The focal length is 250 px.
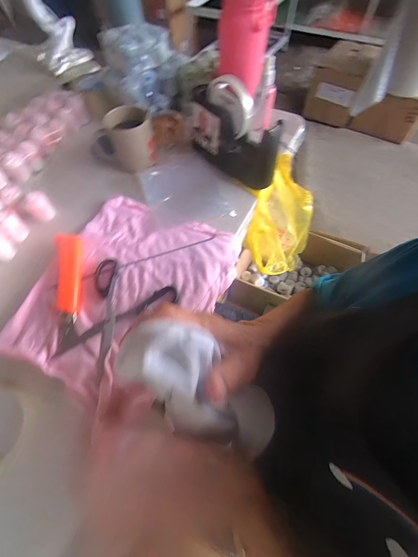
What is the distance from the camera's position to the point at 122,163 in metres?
0.474

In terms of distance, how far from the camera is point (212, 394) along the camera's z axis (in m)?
0.163

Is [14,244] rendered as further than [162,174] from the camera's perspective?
No

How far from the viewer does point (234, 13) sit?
0.368m

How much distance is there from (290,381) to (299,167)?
4.838ft

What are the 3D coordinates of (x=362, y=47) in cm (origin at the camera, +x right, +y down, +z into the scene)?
(100.1, -150.3, 163.6)

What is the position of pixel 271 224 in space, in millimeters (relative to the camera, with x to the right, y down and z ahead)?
(117, -100, 465)

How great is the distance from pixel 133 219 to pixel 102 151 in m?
0.158

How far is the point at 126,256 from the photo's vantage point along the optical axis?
1.262ft

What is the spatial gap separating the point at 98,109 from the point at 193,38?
2254 mm

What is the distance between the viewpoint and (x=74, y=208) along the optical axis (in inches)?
17.51

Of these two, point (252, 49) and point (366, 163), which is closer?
point (252, 49)

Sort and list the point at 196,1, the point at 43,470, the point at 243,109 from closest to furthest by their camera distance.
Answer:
the point at 43,470 < the point at 243,109 < the point at 196,1

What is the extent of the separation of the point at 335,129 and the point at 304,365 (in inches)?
73.29

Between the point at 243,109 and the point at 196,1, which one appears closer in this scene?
the point at 243,109

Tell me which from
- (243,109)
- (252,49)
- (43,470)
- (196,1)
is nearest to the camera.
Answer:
(43,470)

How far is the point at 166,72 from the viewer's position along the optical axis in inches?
19.72

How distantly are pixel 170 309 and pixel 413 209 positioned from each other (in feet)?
5.546

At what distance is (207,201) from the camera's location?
1.434 ft

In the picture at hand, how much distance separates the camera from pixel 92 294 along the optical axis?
1.146ft

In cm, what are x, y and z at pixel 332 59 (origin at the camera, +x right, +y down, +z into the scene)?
(75.3, -133.8, 153.2)

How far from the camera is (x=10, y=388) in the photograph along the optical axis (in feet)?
0.963

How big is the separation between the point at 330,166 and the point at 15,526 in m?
1.808
